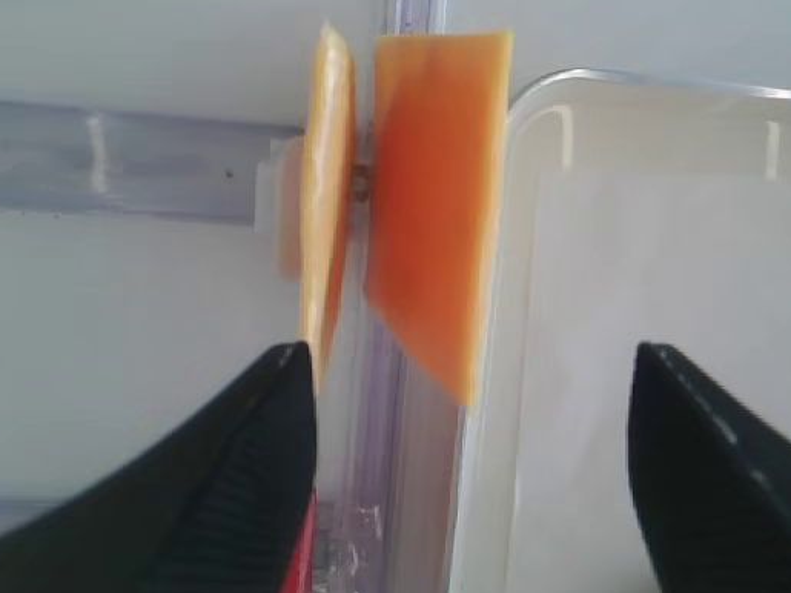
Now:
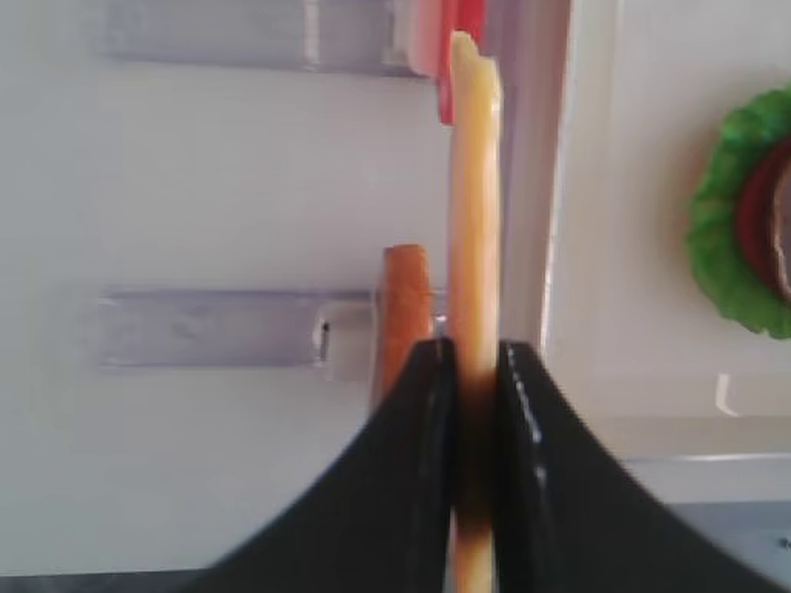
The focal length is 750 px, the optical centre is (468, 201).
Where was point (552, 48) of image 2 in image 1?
[438, 557]
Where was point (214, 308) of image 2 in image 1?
out of view
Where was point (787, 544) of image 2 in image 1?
out of view
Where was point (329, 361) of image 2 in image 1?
out of view
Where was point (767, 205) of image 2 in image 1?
out of view
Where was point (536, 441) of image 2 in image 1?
on the gripper
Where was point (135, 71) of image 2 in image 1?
out of view
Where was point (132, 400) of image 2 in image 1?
out of view
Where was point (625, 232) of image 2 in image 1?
out of view
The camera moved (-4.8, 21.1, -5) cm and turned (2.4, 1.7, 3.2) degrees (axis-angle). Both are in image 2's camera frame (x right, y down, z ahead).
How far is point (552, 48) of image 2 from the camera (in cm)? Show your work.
In image 1: (438, 557)
Lens distortion: small
With the camera's turn undone = (438, 557) rotated by (-2.4, -1.7, -3.2) degrees = (436, 599)
Disparity in y = 599 - 48 = 551 px
Pixels from centre = 599 - 201 = 398 px
Depth = (focal length × move down - pixels from centre × move ahead) / disparity = (750 × 21.1 - 398 × (-5)) / 551 = (15825 - (-1990)) / 551 = 17815 / 551 = 32.3 cm
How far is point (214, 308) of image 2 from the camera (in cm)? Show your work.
In image 1: out of view, so can't triangulate
Depth by eye ≈ 32.0 cm
